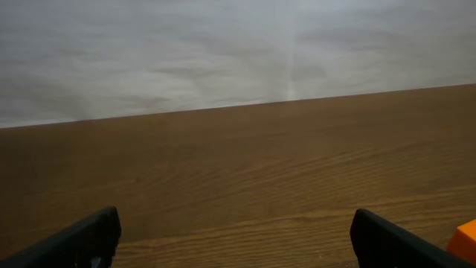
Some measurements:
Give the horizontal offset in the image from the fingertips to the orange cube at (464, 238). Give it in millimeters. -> 198 mm right to line up with the orange cube at (464, 238).
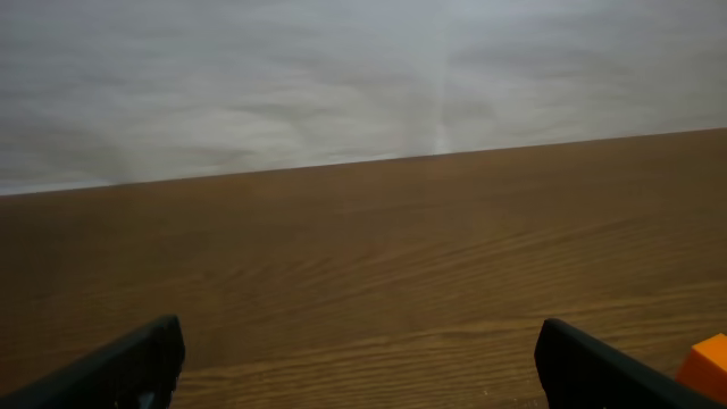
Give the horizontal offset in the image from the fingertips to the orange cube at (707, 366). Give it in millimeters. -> 197 mm right to line up with the orange cube at (707, 366).
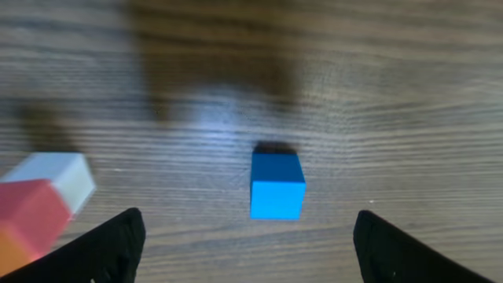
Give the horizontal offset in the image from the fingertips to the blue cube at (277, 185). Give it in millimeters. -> 12 mm right to line up with the blue cube at (277, 185).
